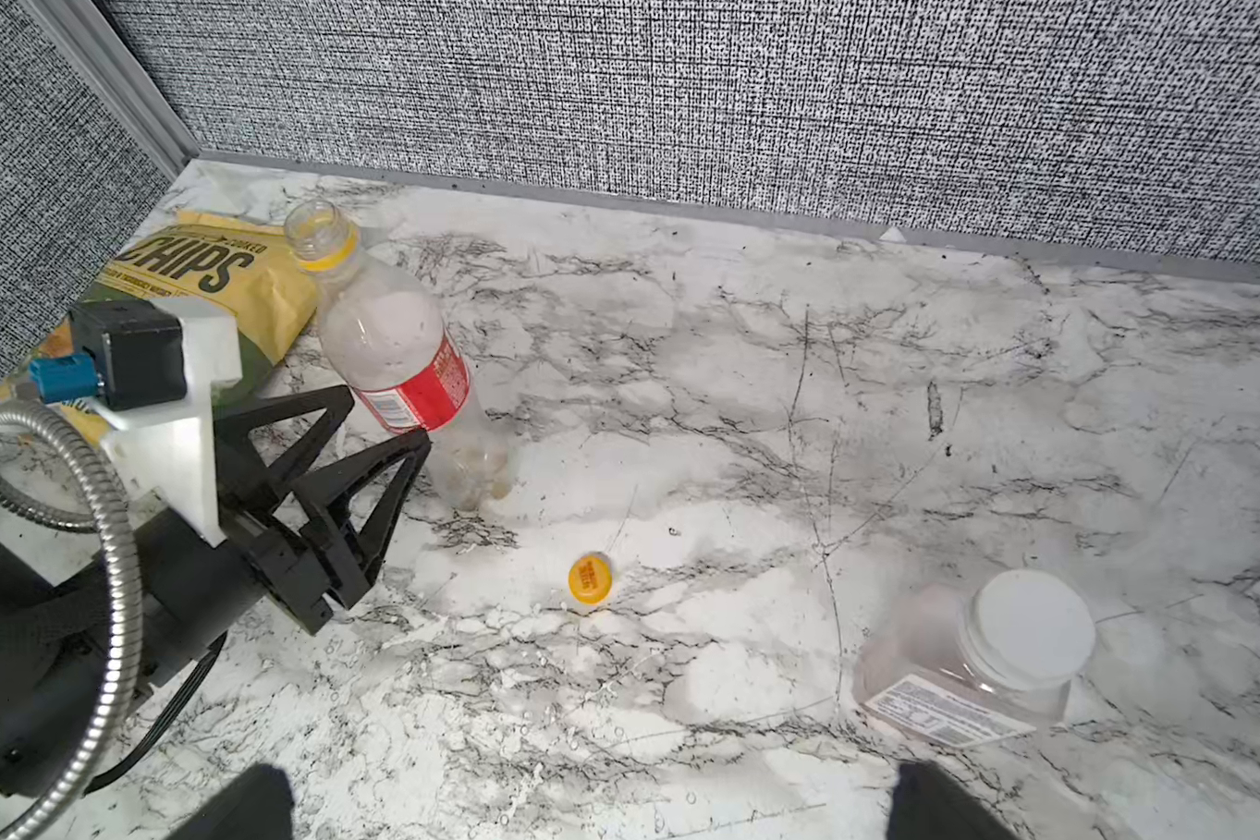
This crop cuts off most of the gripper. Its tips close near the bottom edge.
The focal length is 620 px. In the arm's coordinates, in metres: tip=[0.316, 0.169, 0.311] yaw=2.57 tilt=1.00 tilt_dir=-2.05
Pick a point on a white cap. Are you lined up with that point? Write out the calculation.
White cap: at (1026, 630)
Spot straight below the gripper: (674, 835)
Error right in the picture ~ 0.139 m
Error up in the picture ~ 0.061 m
Picture right, in the arm's axes = (cos(yaw), sin(yaw)) = (cos(2.57), sin(2.57)) = (-0.841, 0.541)
Picture up, in the arm's axes = (-sin(yaw), cos(yaw)) = (-0.541, -0.841)
Move = error right * picture right + error up * picture up = 0.139 * (-0.841, 0.541) + 0.061 * (-0.541, -0.841) = (-0.150, 0.024) m
Target = tip + move = (0.316, 0.169) + (-0.150, 0.024) = (0.166, 0.193) m
Length of the move = sqrt((-0.150)**2 + 0.024**2) = 0.152 m
Lined up (within 0.02 m)? 0.152 >= 0.02, so no
